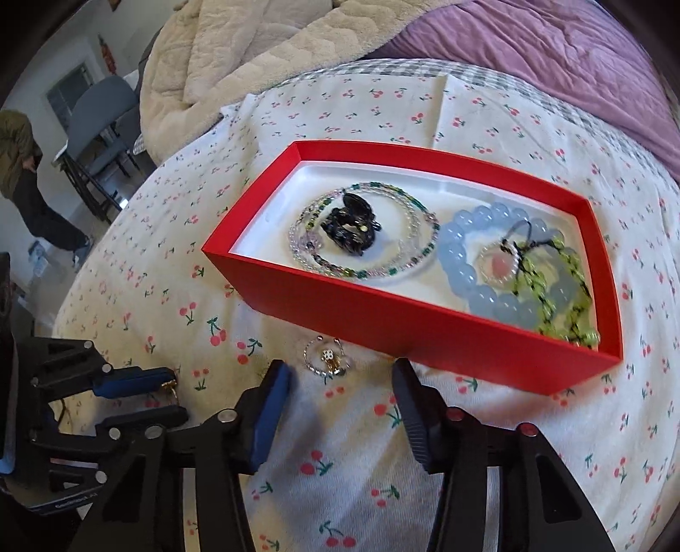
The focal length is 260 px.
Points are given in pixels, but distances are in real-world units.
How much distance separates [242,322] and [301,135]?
0.684 feet

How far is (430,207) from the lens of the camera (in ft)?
0.392

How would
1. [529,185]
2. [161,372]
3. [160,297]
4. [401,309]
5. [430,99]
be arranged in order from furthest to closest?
[430,99], [160,297], [161,372], [529,185], [401,309]

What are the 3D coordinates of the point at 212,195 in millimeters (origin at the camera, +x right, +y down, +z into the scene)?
(-127, -103, 223)

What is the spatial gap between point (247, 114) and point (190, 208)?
23.3cm

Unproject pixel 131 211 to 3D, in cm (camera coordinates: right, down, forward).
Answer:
(-34.1, -14.2, 30.7)

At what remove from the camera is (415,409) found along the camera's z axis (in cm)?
8.2

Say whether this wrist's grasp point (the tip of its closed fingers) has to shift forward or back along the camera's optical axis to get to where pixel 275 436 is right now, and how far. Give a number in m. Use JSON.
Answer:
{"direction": "back", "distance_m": 0.018}

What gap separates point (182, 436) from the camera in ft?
0.214

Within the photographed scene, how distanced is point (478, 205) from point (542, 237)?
37mm

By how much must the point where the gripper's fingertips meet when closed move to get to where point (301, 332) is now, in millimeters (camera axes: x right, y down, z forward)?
(-22, -19, 8)

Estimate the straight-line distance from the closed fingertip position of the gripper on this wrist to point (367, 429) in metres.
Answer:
0.033

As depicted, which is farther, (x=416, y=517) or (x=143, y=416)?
(x=143, y=416)

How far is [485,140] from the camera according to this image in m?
0.185

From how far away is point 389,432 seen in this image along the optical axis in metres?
0.104

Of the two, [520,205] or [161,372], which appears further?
[161,372]

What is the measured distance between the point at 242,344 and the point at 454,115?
27.3cm

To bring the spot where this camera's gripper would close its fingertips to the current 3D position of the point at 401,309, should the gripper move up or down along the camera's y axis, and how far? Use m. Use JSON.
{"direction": "up", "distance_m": 0.033}

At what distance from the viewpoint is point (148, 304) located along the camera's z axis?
0.172 m

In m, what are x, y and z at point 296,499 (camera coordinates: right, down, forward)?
(-0.021, 0.094, 0.095)

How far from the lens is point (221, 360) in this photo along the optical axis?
13.7 centimetres

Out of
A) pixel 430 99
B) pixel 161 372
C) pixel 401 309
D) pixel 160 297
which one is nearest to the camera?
pixel 401 309

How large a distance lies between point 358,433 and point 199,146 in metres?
0.471

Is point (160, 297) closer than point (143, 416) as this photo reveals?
No

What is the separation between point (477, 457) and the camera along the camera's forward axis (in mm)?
56

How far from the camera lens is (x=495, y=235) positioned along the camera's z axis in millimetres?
102

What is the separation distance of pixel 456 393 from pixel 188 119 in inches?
24.96
